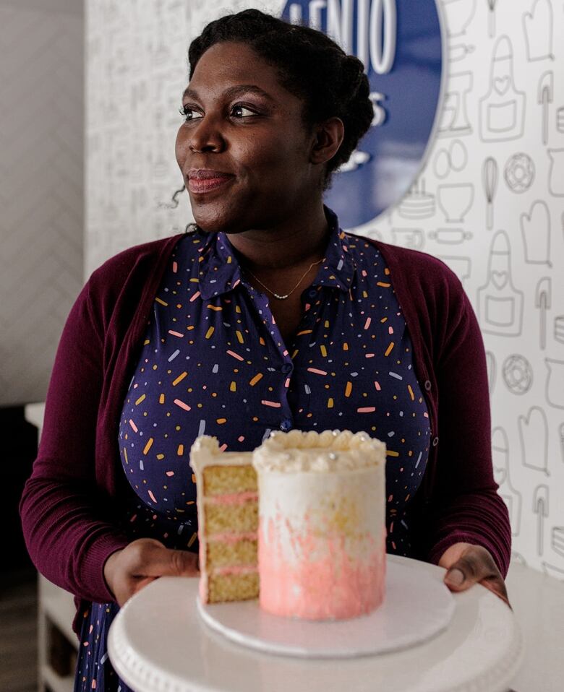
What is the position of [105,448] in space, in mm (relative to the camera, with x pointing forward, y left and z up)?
(1093, 225, -131)

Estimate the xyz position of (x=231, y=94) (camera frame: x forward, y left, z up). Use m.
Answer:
(1.04, 0.06, 0.30)

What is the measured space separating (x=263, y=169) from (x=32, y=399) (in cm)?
340

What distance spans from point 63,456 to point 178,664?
1.62 feet

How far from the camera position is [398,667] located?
26.3 inches

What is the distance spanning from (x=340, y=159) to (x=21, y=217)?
3.16 m

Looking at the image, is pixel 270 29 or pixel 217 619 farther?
pixel 270 29

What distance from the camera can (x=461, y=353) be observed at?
3.88 ft

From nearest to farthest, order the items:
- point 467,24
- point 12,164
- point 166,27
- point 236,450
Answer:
1. point 236,450
2. point 467,24
3. point 166,27
4. point 12,164

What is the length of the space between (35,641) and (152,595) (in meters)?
2.46

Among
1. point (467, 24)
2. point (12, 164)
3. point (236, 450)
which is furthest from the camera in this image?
point (12, 164)

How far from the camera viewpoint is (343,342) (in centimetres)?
108

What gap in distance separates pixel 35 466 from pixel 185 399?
24 cm

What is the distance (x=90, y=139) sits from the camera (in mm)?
3176

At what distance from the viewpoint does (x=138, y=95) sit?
9.24 feet

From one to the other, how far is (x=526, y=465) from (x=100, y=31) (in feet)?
7.46

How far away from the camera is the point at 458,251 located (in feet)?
5.41

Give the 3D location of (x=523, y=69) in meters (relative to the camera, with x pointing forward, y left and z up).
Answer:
(1.48, -0.42, 0.48)

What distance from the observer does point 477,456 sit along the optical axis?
3.85 feet

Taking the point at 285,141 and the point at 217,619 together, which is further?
the point at 285,141

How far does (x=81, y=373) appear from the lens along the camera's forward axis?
1.09 m

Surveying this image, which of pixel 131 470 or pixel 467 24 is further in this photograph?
pixel 467 24

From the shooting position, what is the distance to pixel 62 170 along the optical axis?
416 centimetres
